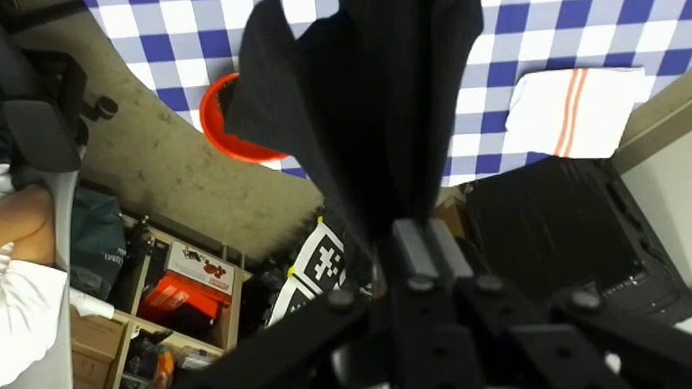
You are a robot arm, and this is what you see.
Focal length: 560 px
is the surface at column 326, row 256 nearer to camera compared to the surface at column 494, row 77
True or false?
False.
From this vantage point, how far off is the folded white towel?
About 0.91 metres.
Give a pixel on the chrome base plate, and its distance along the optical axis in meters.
I can't see the chrome base plate here.
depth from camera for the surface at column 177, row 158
About 2.06 metres.
